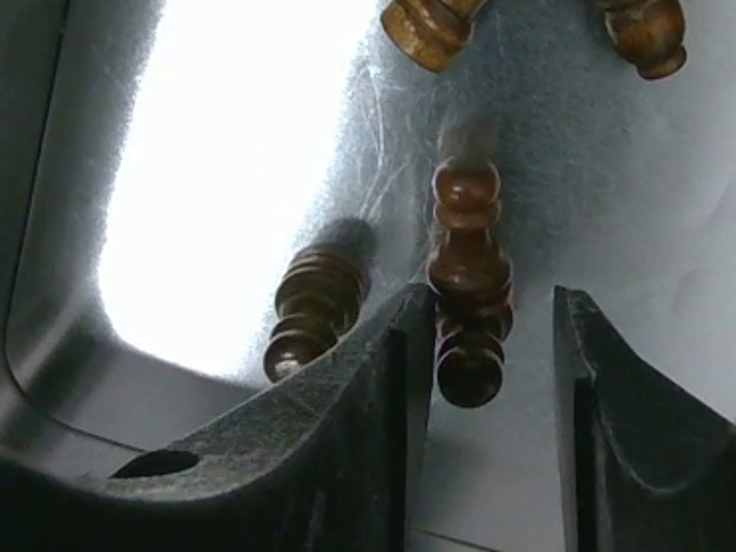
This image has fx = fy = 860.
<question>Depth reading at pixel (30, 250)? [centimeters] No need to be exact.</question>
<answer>17 cm from the camera.</answer>
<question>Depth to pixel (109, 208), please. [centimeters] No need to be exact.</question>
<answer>About 17 cm from the camera.</answer>
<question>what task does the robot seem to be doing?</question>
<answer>Picking up wooden chess-like pieces</answer>
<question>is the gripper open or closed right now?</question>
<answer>The gripper is open.</answer>
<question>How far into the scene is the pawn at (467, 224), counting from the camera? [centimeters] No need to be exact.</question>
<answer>The pawn at (467, 224) sits about 15 cm away.</answer>
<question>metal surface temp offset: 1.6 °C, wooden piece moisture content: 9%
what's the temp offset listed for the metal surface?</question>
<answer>1.6 °C</answer>
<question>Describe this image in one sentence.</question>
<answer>Two dark gripper jaws reach over a shiny metal surface with several brown wooden turned pieces, like chess pieces, lying on it.</answer>
